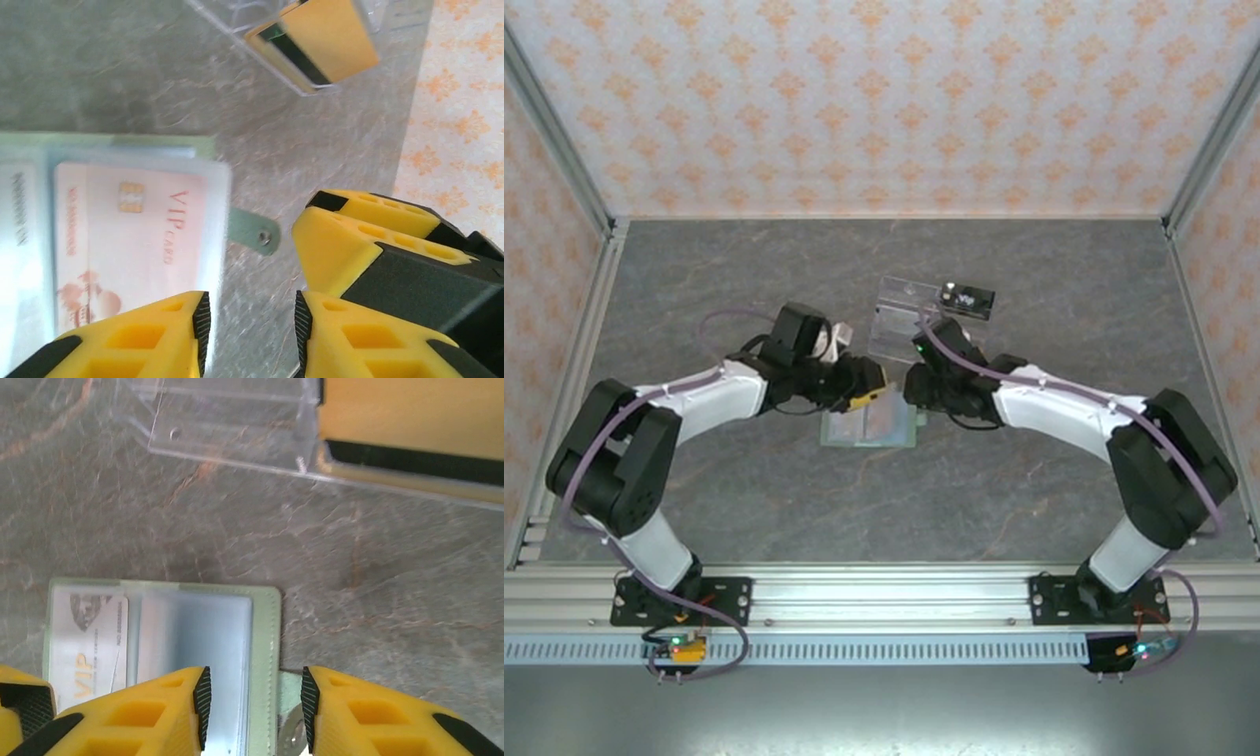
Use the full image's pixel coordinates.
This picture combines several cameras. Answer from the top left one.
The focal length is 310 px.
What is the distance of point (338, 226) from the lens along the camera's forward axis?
12.0 centimetres

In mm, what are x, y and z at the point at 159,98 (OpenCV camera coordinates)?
(-42, -43, 145)

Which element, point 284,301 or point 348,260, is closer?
point 348,260

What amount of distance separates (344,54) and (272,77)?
1.89 inches

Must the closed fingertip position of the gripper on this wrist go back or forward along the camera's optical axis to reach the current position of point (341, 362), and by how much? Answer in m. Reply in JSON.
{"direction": "back", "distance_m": 0.037}

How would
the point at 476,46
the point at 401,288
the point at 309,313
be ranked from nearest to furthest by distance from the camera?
1. the point at 309,313
2. the point at 401,288
3. the point at 476,46

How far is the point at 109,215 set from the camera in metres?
0.127

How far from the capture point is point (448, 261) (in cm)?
10.6

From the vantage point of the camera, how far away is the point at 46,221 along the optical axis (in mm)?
110

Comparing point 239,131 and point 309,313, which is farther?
point 239,131

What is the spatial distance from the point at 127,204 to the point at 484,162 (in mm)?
627

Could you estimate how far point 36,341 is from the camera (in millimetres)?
116

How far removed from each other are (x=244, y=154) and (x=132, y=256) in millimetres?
101

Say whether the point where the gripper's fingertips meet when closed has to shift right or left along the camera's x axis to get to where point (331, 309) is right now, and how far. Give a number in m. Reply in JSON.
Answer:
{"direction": "right", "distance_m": 0.020}

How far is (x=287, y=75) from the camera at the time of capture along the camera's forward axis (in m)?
0.217

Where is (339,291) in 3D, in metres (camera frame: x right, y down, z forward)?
(0.033, 0.037, 0.113)

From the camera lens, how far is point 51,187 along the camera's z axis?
109 mm

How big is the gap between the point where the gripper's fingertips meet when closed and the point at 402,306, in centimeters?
5.3

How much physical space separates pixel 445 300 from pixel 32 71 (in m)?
0.157

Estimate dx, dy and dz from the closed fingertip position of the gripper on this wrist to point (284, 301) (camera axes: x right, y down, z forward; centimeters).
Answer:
(3.5, 7.8, 21.8)

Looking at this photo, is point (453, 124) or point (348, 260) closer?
point (348, 260)

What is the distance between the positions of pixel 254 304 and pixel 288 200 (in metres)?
0.094

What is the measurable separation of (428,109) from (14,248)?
65.8 centimetres

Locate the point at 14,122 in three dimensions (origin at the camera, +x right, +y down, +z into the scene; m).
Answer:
(-0.079, -0.023, 0.103)

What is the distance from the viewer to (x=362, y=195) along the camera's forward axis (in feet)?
0.547

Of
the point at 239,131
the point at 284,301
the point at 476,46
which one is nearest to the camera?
the point at 239,131

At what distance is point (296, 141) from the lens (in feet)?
0.842
